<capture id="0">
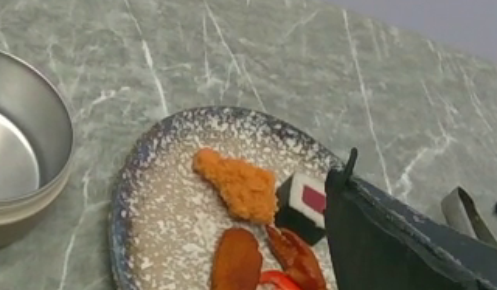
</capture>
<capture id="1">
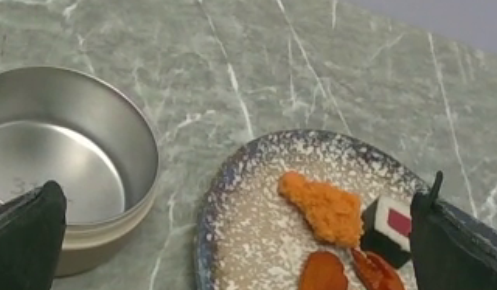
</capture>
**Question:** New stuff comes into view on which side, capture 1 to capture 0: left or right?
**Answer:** Right

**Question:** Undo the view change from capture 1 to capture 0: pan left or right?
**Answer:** Left

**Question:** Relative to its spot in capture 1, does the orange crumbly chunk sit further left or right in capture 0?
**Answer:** Left

